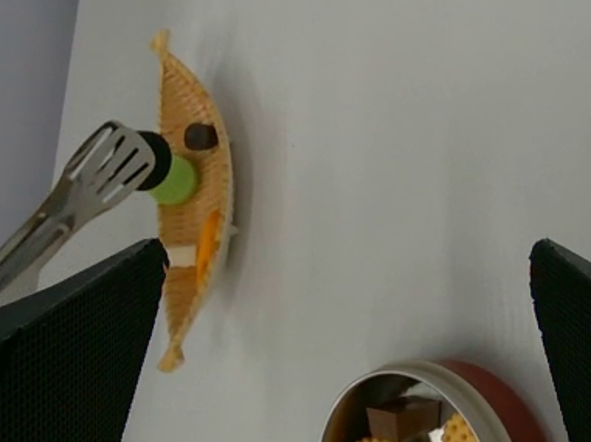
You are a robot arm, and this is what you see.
> how much left or right till im lined up with the brown block at (x=405, y=416)
Give it in cm. Just the number. Use signs: + is right.
2.8
> Ignoring left-right and up-down, how far ahead of the fingers along the approach axis is the brown block at (x=405, y=416)? Give it in cm. Just the number.
1.9
